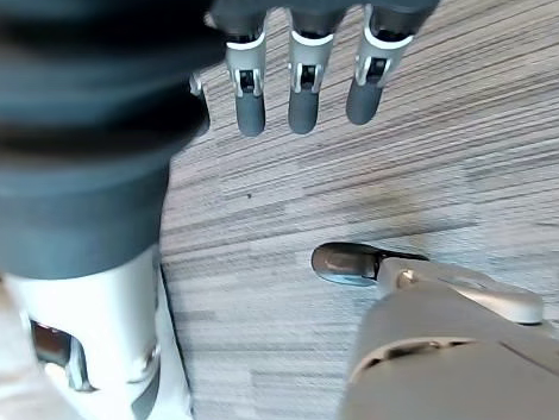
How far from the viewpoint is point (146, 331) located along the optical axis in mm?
139

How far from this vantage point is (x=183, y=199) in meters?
0.841

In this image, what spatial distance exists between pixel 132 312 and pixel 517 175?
606 millimetres

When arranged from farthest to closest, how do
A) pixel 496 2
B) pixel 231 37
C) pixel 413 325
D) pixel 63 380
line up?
pixel 496 2 → pixel 413 325 → pixel 63 380 → pixel 231 37

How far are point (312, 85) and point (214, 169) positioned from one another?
2.158 ft

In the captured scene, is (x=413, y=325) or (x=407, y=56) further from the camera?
(x=407, y=56)

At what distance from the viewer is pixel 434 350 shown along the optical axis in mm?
246

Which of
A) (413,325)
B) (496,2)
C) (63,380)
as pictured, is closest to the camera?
(63,380)

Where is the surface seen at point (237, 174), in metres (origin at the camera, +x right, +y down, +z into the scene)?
(-0.088, -0.075, 0.778)

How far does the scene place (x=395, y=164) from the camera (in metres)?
0.649

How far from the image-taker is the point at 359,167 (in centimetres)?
67.4

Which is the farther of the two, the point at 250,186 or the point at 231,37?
the point at 250,186

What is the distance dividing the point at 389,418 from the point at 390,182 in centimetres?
52.1

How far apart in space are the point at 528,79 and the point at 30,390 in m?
0.925

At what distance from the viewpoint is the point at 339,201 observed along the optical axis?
0.690 m

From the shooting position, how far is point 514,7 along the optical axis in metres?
0.579

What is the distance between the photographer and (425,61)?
2.061ft

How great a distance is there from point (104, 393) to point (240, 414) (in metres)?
0.711

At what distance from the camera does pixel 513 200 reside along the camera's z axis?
58.5 centimetres

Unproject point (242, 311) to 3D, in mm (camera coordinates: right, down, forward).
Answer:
(-77, 209, 776)

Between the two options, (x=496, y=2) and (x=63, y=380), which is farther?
(x=496, y=2)

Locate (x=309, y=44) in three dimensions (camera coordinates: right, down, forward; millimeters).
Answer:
(10, -54, 124)

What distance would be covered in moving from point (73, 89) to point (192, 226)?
0.804m
